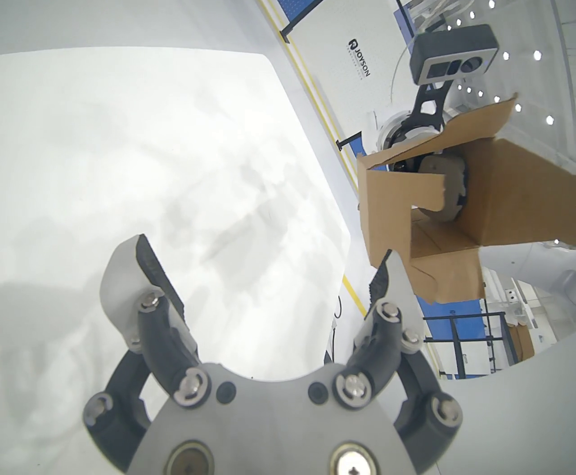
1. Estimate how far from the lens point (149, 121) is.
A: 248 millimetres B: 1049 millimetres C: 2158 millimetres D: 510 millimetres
A: 248 millimetres
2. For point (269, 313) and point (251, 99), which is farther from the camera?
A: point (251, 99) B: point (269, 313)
A: point (251, 99)
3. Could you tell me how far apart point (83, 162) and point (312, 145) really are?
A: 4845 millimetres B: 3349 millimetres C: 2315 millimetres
C: 2315 millimetres
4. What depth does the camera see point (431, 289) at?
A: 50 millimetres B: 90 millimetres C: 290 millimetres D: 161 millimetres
D: 161 millimetres
